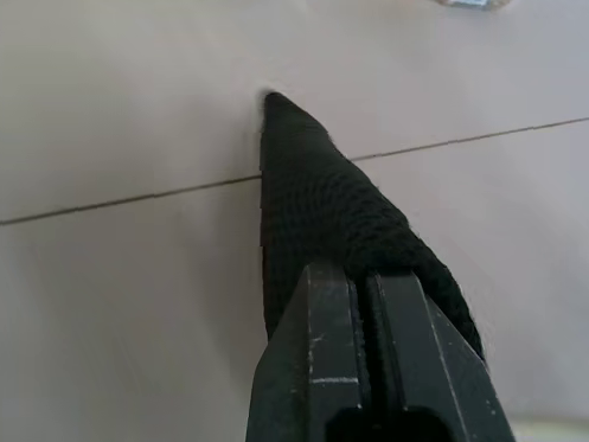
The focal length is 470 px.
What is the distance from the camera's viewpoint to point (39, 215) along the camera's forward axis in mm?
170

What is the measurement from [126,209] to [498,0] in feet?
1.160

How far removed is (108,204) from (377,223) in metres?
0.128

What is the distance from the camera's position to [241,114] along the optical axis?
22.8 centimetres

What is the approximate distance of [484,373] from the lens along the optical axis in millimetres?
62

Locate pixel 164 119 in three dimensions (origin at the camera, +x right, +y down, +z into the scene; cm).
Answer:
(-5.7, -4.5, 20.9)

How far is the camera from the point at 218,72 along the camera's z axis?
235mm

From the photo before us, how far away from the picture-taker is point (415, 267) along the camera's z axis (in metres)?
0.081

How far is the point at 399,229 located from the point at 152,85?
0.536 feet

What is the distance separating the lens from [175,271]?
0.179m

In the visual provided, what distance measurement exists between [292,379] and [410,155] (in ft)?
0.731

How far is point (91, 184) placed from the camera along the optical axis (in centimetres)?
18.3

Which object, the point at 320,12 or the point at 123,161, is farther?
the point at 320,12

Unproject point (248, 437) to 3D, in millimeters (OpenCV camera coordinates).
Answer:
(-6, 27, 57)

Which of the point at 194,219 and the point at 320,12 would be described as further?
the point at 320,12

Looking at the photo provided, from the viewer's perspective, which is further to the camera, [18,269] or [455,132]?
[455,132]

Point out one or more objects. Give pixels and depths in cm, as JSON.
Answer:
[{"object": "black drawstring pouch", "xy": [318, 198], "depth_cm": 11.4}]

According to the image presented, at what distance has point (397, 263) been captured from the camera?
81 mm
